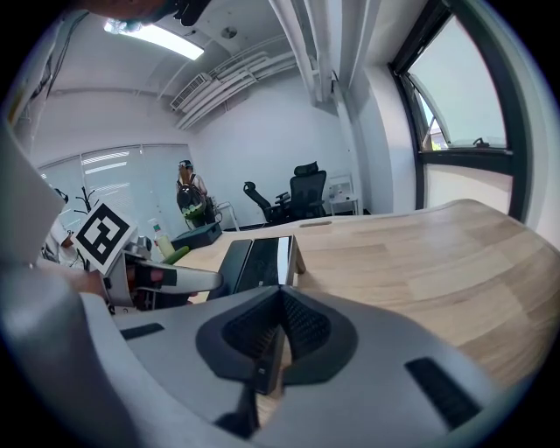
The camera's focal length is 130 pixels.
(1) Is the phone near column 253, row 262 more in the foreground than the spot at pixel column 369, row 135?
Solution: yes
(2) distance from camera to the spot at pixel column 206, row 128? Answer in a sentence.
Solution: The spot at pixel column 206, row 128 lies at roughly 2.343 m from the camera.
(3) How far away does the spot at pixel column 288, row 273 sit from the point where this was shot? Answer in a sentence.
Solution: Seen from the camera, the spot at pixel column 288, row 273 lies at a depth of 0.156 m.
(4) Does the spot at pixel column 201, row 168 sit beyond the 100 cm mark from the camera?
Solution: yes
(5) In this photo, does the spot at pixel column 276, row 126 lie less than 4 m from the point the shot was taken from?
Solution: yes
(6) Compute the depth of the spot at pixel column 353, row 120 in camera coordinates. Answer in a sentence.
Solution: Seen from the camera, the spot at pixel column 353, row 120 lies at a depth of 1.408 m.
